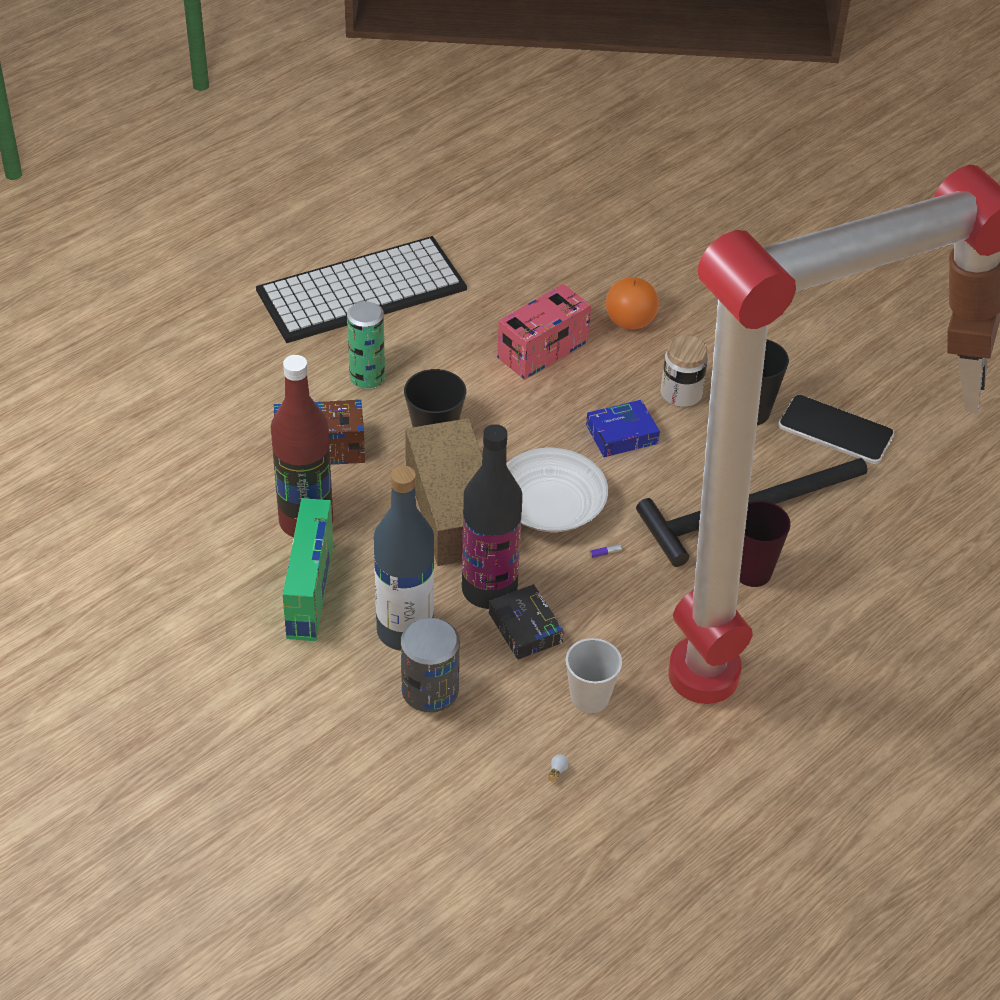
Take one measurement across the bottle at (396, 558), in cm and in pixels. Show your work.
Physical span ≈ 7.4 cm
Edges: (374, 558), (433, 558)
Apparent span = 433 - 374 = 59 px
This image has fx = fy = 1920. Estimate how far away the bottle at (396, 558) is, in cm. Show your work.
Depth = focal length × physical span / apparent span = 1920 × 7.4 / 59 = 240.8 cm
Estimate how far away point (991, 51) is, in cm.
348.4
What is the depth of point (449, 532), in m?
2.586
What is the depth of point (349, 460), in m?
2.750
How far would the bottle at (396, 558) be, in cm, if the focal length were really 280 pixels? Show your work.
Depth = focal length × physical span / apparent span = 280 × 7.4 / 59 = 35.1 cm
